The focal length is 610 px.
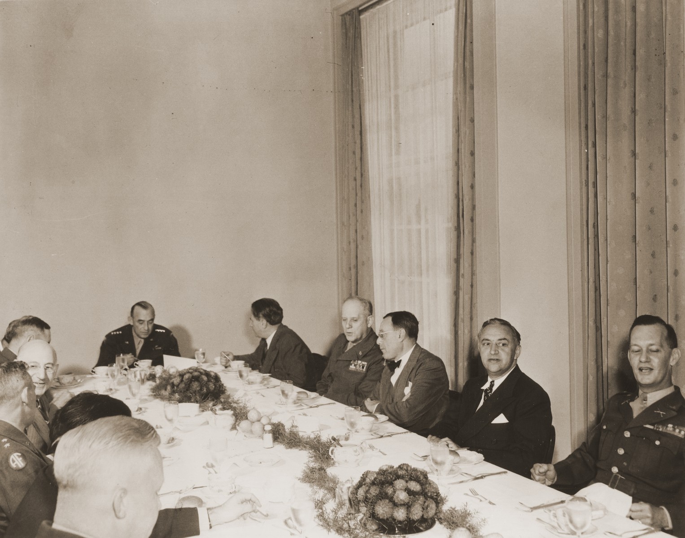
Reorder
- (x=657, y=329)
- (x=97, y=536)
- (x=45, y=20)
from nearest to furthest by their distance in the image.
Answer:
(x=97, y=536) < (x=657, y=329) < (x=45, y=20)

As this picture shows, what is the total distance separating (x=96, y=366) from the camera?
538 centimetres

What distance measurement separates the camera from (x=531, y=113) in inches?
169

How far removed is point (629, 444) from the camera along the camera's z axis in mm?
2705

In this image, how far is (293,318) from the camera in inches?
262

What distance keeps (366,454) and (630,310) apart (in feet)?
6.58

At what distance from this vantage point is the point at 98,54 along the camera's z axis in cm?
558

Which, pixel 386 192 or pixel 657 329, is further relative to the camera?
pixel 386 192

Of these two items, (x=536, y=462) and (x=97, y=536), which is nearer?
(x=97, y=536)

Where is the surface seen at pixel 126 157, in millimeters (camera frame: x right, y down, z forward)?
(-2032, -1054, 5727)

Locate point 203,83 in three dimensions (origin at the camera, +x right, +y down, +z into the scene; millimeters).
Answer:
(-1396, -1867, 6105)

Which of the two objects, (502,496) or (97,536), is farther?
(502,496)

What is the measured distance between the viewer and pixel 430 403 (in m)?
3.52

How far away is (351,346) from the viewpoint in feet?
14.4

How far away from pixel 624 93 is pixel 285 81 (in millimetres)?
3869

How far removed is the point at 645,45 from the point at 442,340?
2815 mm

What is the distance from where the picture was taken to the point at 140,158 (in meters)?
5.79

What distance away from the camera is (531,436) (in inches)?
117

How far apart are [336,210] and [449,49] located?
229 cm

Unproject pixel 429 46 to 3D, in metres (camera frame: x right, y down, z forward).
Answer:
(0.78, -1.98, 5.42)

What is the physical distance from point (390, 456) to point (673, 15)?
2.80 meters

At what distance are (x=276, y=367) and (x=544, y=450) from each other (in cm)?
239

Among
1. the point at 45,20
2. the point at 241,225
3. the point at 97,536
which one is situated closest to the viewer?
the point at 97,536
